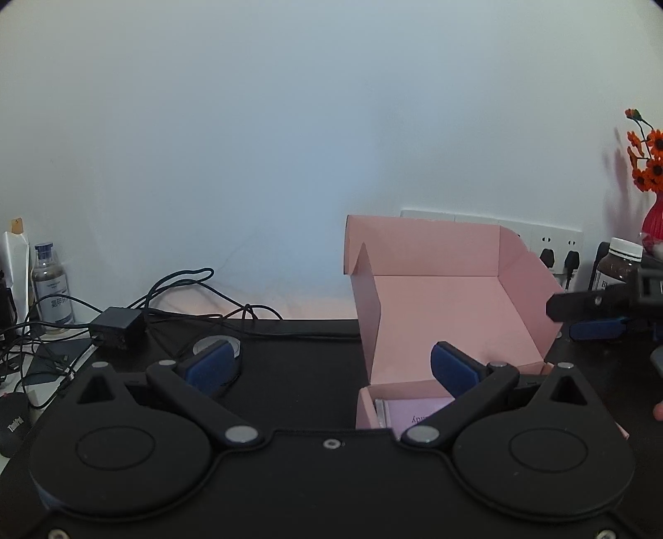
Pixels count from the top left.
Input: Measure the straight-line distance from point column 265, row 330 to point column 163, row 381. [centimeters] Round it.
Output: It comes to 32 cm.
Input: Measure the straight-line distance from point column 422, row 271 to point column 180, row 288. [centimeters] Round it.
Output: It comes to 33 cm.
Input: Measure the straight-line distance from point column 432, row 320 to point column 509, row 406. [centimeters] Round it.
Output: It comes to 17 cm.
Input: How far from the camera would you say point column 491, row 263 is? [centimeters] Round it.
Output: Maybe 29 cm.
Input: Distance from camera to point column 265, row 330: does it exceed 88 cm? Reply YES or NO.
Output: NO
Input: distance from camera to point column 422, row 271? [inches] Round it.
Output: The depth is 11 in.
